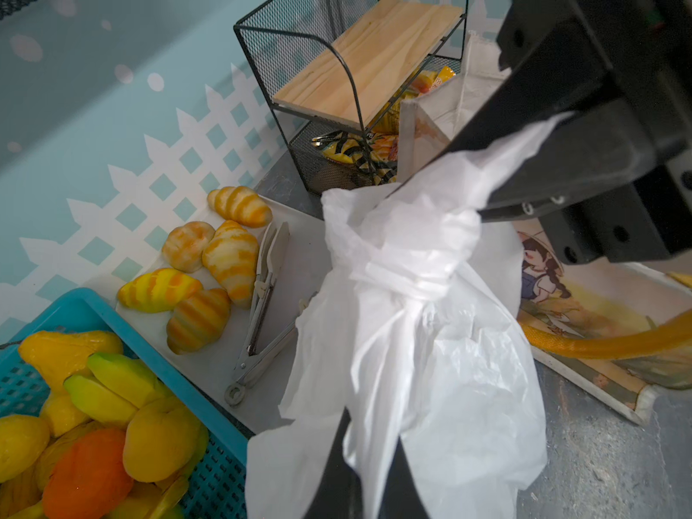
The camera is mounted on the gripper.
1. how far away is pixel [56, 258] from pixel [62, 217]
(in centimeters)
5 centimeters
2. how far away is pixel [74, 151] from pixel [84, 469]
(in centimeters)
33 centimeters
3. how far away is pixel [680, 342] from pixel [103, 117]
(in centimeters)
61 centimeters
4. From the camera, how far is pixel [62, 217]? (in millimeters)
388 millimeters
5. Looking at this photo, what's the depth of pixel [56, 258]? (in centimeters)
40 centimeters
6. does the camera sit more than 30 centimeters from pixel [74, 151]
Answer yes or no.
Yes
